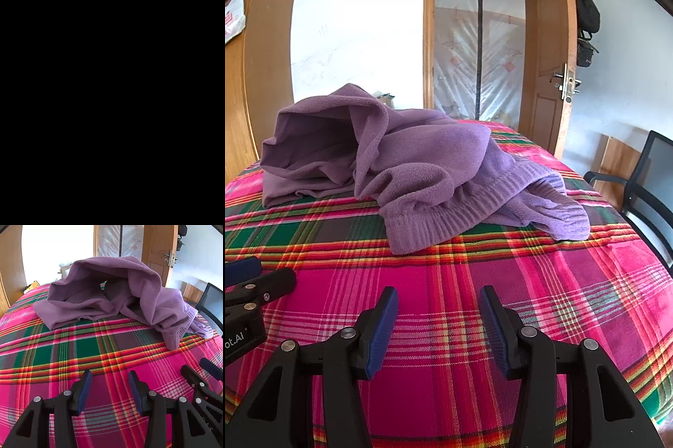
> what's the real distance the point at (521, 68) to the ribbed hem @ (421, 228)
1. 3838 mm
2. 984 mm
3. 1943 mm
3.
> what's the real distance the point at (416, 86) to the point at (559, 342)
1. 750 mm
2. 1523 mm
2.
> what's the real distance the point at (415, 222) to the point at (501, 121)
1. 1856 mm
2. 1250 mm
3. 842 mm
4. 2756 mm
1.
> what's the real distance the point at (402, 332) to the point at (404, 325)
Roughly is fine.
5 mm
> Range to the point at (415, 222)?
1. 53 mm
2. 271 mm
3. 91 mm
4. 157 mm
4.
